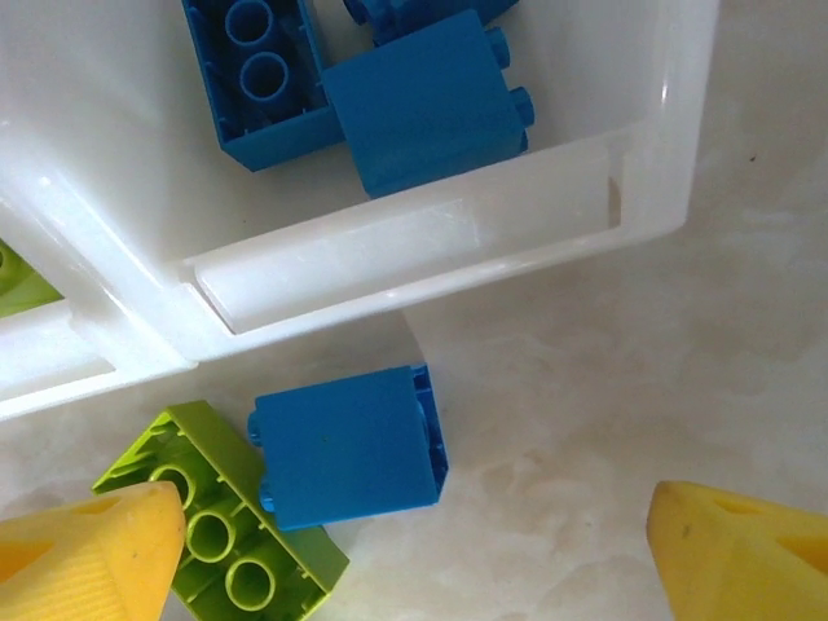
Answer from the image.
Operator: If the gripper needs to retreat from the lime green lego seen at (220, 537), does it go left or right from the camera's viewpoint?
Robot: right
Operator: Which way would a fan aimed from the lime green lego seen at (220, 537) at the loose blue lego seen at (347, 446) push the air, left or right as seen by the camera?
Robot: right
